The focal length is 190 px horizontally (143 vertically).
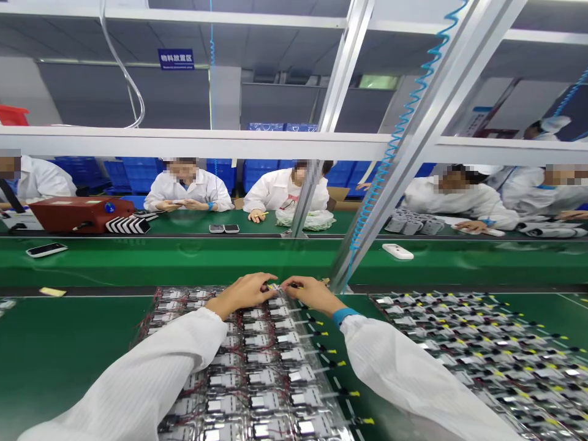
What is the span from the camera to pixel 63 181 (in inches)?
32.82

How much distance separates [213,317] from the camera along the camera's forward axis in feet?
0.917

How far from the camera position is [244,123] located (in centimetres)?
363.6

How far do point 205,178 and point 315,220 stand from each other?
65.9 centimetres

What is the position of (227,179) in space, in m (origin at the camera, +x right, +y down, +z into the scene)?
(-1.263, -1.049, 3.556)

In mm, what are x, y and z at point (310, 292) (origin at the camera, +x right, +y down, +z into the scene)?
(29, 182, 388)

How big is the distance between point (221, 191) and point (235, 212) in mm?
188

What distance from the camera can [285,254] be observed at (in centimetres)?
130.1

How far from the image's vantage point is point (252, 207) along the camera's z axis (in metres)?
1.086

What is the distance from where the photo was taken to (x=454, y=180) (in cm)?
139.8

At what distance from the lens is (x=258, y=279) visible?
0.398 m

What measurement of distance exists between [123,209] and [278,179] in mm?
842

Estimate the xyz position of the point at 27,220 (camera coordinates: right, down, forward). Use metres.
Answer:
(-1.119, -0.005, 0.547)

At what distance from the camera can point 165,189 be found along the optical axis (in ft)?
3.147

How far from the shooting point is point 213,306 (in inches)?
12.47
